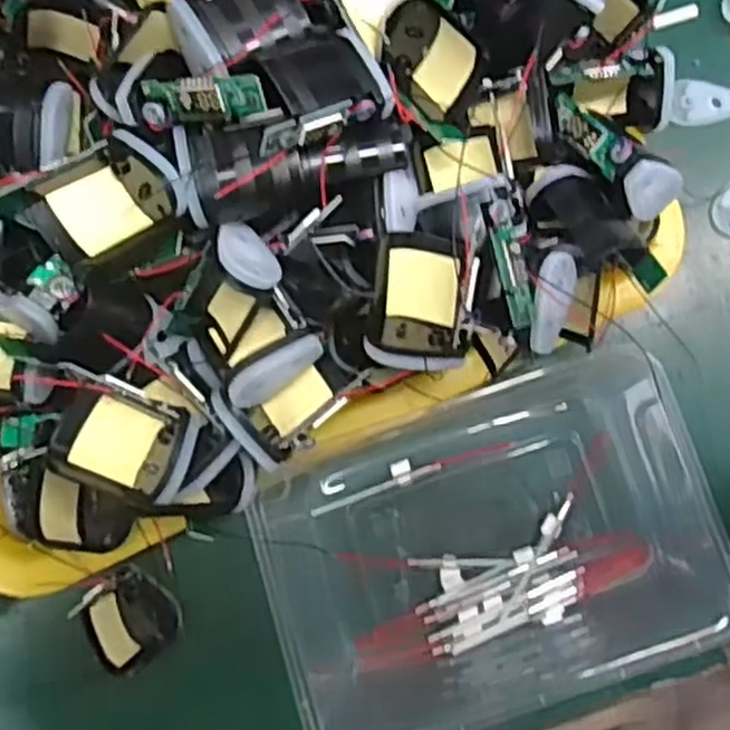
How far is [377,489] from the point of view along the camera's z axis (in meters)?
0.362

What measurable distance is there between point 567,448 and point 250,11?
226 mm

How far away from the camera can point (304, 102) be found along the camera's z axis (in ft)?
0.821

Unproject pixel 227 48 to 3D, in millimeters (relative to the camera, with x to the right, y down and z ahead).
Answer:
(-46, -106, 256)

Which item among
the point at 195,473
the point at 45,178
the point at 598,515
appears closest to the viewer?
the point at 45,178

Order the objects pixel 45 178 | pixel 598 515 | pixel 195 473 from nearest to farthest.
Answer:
pixel 45 178 → pixel 195 473 → pixel 598 515

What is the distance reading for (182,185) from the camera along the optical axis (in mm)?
267

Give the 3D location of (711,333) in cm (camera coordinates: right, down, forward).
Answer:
(16.0, -1.6, 36.5)

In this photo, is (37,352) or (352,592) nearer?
(37,352)

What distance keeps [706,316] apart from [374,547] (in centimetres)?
18.2

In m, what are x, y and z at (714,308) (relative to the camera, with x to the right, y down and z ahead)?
(0.161, -0.027, 0.362)

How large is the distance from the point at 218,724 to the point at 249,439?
6.13 inches

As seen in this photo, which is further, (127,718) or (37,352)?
(127,718)

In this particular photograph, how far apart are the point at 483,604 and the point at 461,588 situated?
1.1 cm

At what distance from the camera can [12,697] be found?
36.9cm

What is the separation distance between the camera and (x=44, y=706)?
371 millimetres

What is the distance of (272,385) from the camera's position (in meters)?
0.288

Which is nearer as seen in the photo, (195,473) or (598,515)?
(195,473)

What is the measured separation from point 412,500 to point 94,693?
160 mm

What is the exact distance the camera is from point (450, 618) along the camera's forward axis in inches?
13.90

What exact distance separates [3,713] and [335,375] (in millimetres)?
209

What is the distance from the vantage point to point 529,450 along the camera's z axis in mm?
361

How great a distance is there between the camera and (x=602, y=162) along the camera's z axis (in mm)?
284
